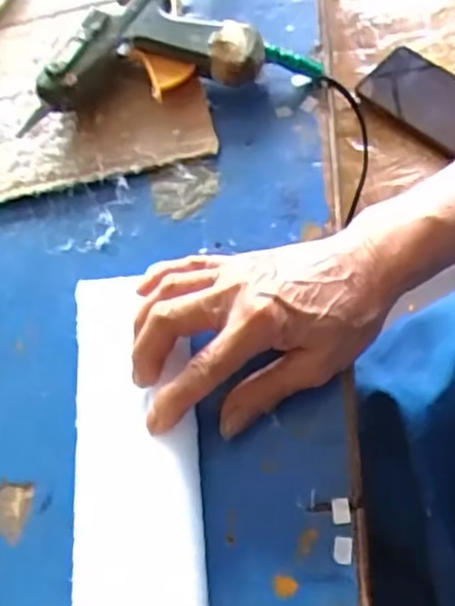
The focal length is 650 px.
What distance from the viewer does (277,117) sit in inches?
16.92

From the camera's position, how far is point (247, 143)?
423 millimetres

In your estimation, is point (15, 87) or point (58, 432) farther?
point (15, 87)

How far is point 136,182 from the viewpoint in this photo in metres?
0.421

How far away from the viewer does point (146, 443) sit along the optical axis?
13.03 inches

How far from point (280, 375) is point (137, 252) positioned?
12.8 centimetres

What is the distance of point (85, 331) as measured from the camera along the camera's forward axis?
1.239 ft

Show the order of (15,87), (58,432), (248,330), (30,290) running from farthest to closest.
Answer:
(15,87) → (30,290) → (58,432) → (248,330)

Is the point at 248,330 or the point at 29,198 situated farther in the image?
the point at 29,198

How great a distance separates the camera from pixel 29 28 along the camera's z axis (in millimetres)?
495

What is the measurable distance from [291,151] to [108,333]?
0.161 m

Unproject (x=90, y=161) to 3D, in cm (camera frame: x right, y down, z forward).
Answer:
(-8.4, -8.7, 43.0)

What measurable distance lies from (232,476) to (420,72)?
0.533m

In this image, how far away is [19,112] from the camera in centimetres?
46.1

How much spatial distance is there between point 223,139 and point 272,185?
0.048 m

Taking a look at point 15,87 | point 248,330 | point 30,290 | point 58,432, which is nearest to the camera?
point 248,330

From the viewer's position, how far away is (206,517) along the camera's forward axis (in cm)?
31.5

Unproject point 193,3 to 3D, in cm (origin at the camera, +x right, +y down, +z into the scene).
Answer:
(-2.2, -21.2, 49.1)

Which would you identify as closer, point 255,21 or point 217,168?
point 217,168

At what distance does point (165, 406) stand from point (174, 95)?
0.214 meters

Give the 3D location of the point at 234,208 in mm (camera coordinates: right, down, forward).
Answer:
(5, -56, 402)

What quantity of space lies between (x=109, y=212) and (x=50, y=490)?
0.554ft

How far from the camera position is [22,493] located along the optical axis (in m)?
0.347
